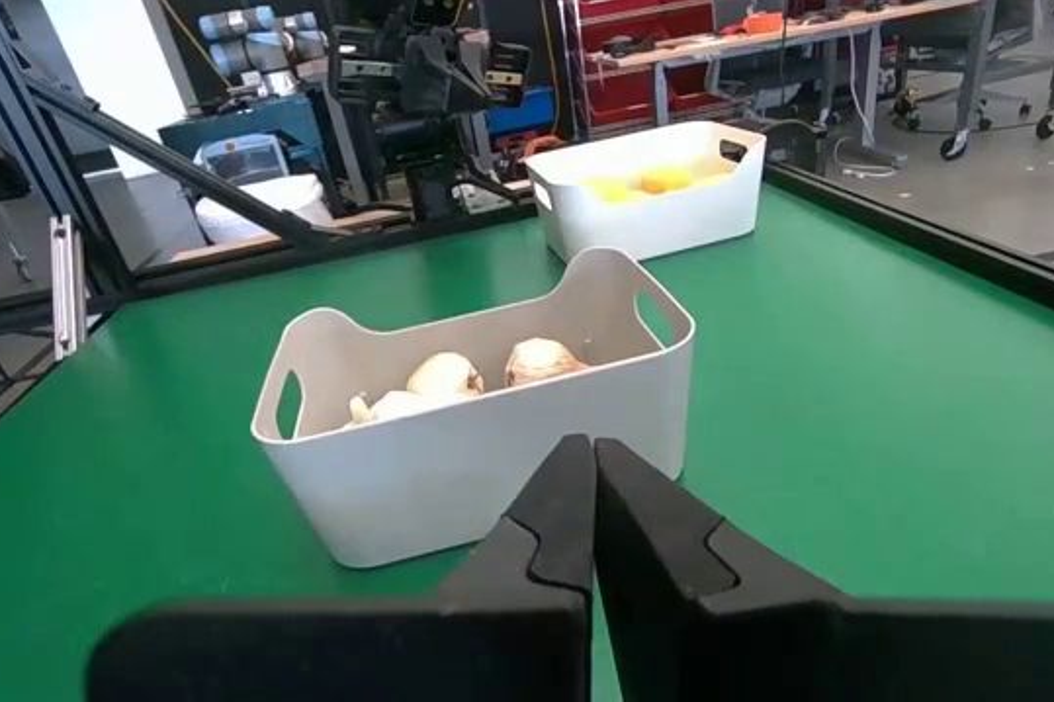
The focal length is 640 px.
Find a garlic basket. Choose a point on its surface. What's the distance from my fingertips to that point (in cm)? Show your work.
Where the fingertips would meet: at (595, 463), depth: about 10.9 cm
Garlic basket: at (476, 417), depth: about 25.4 cm
Ahead = object depth - fingertip depth = 25.4 - 10.9 = 14.5 cm
Right of the fingertips: about -3.4 cm
Down from the fingertips: about 0.6 cm
Straight-line distance = sqrt(ahead^2 + right^2 + down^2) = sqrt(14.5^2 + (-3.4)^2 + 0.6^2) = 14.9 cm
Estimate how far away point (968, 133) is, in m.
3.335
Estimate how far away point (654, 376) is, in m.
0.262
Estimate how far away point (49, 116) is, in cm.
60.0
